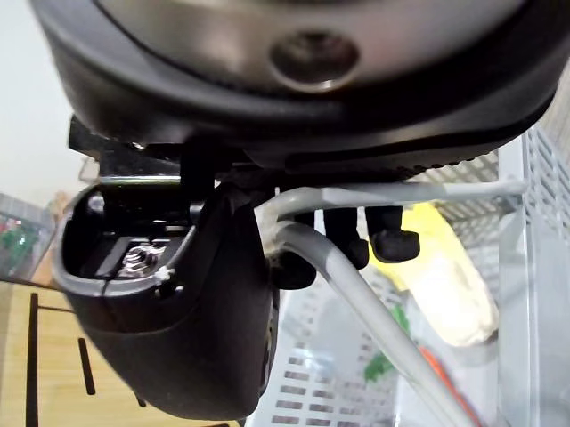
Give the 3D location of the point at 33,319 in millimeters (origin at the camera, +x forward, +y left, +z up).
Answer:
(480, 464, -184)

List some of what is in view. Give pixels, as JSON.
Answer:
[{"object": "pale yellow vegetable", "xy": [443, 266]}]

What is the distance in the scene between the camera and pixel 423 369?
0.317 feet

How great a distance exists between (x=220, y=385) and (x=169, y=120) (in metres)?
0.06

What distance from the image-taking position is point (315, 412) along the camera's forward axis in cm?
27.1

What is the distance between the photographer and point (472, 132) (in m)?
0.06

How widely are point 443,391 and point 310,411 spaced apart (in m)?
0.21

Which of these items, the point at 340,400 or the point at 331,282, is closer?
the point at 331,282

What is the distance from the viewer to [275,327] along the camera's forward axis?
0.331 ft

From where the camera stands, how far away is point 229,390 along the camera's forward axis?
6.6cm

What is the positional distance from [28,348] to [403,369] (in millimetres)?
586

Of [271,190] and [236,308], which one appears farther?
[271,190]

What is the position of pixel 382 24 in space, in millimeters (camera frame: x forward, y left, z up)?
(43, -15, 31)

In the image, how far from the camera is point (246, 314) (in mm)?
72

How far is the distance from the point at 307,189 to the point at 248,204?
0.072ft

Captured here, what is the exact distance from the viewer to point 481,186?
15.0 cm

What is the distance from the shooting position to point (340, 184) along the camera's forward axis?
0.296 feet

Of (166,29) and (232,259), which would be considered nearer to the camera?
(166,29)
